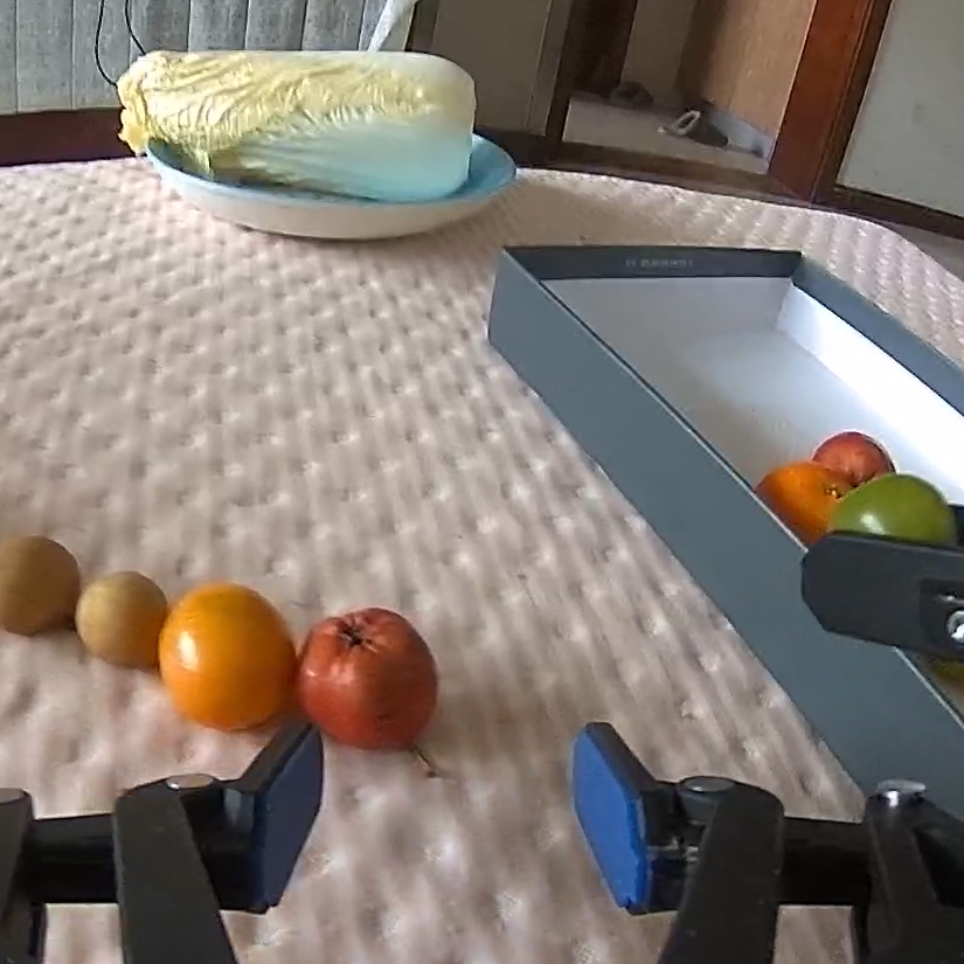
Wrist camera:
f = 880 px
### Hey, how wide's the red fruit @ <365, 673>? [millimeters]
About 30mm

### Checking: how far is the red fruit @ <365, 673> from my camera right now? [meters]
About 0.182m

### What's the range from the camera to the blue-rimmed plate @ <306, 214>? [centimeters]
About 38.2cm

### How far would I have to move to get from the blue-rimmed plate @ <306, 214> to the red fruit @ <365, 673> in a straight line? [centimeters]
About 27.2cm

